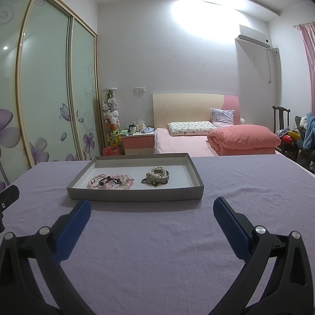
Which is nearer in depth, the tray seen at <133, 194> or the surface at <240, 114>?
the tray seen at <133, 194>
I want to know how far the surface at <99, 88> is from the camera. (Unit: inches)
approximately 83.3 in
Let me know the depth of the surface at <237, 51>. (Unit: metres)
approximately 1.878 m
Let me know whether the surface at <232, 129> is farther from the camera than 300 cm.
nope
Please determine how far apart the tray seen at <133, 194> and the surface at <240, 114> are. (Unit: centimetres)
approximately 264.9 cm
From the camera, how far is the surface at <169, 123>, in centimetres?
approximately 226.8 cm
